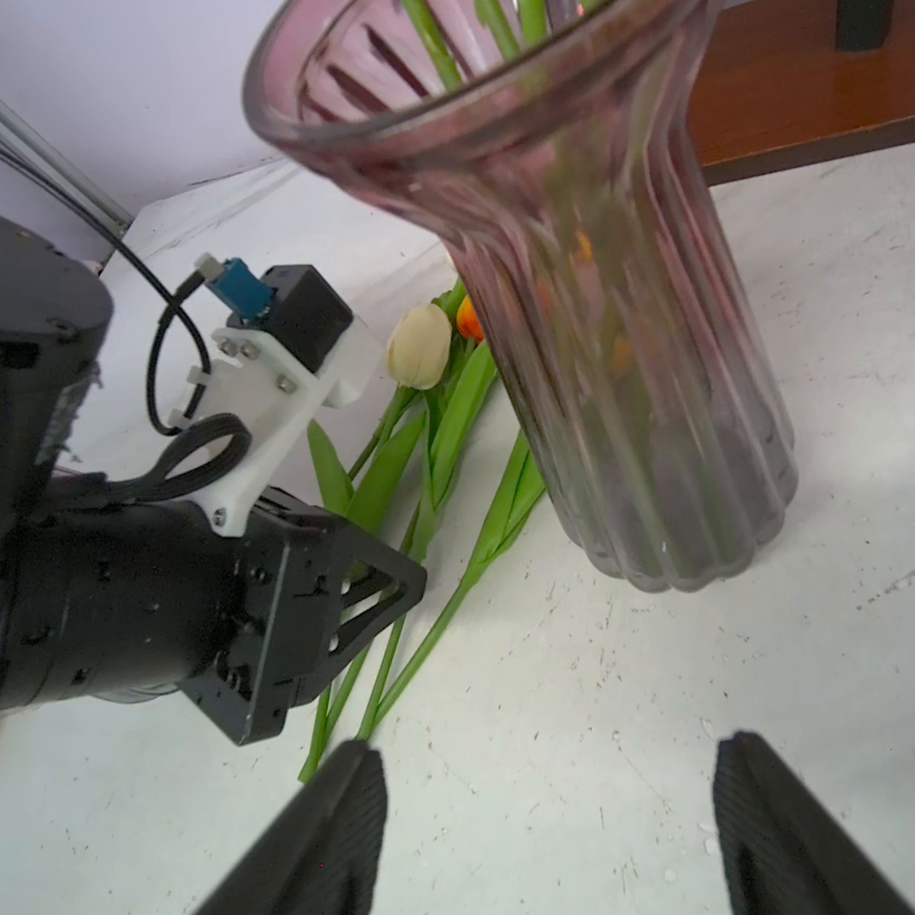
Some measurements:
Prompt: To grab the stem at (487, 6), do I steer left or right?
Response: left

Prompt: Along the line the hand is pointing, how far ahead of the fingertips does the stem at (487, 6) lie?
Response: about 3.8 inches

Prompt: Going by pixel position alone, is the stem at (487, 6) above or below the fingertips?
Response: above

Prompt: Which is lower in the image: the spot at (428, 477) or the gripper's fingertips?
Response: the gripper's fingertips

